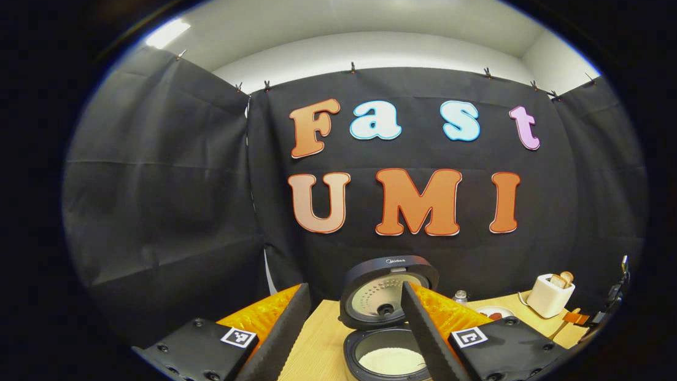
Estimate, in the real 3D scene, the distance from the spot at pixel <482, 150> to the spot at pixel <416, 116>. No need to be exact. Approximately 35 cm.
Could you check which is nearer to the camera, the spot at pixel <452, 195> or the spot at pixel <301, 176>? The spot at pixel <452, 195> is closer.
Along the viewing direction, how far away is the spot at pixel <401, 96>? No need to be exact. Around 82 cm.
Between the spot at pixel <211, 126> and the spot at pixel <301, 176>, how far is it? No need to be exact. Looks like 55 cm.
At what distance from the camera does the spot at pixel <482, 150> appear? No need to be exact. Around 70 cm.
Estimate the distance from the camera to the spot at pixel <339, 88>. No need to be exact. The depth is 91 cm.
